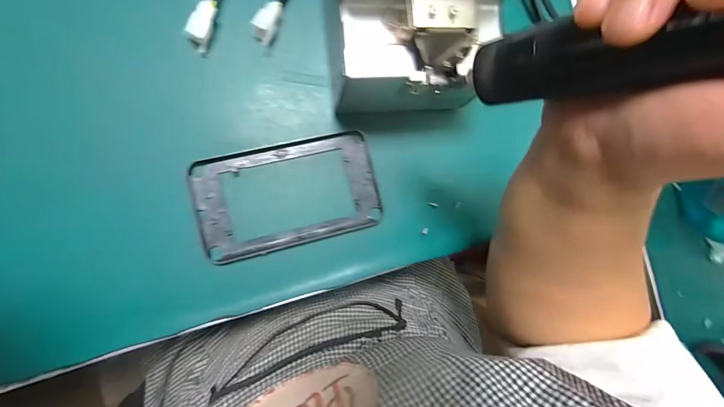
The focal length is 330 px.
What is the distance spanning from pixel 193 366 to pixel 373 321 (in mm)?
219

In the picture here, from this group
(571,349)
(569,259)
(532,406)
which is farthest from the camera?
(571,349)

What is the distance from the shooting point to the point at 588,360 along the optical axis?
22.1cm

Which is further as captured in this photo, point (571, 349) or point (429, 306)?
point (429, 306)

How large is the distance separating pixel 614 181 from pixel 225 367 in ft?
1.154

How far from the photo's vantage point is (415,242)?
1.008 feet

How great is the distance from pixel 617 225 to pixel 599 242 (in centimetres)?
1.6

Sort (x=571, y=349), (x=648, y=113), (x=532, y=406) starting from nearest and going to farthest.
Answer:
(x=648, y=113), (x=532, y=406), (x=571, y=349)

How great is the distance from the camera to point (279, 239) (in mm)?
289

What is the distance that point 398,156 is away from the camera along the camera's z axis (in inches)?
12.67

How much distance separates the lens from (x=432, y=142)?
0.325 metres

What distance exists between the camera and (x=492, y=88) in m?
0.159

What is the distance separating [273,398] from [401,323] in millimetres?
138

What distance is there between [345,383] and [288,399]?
0.146ft

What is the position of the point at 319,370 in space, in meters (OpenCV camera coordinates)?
(-0.033, 0.132, 0.259)

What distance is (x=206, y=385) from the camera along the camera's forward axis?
33.1cm

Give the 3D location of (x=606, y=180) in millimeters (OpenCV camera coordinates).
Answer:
(113, -11, 152)

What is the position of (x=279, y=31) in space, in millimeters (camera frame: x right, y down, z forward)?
(-74, -154, 293)

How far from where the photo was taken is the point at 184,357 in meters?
0.378

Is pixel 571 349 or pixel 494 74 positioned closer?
pixel 494 74

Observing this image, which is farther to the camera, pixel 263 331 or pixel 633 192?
pixel 263 331

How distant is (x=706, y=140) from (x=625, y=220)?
0.239ft

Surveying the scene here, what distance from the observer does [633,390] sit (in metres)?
0.199
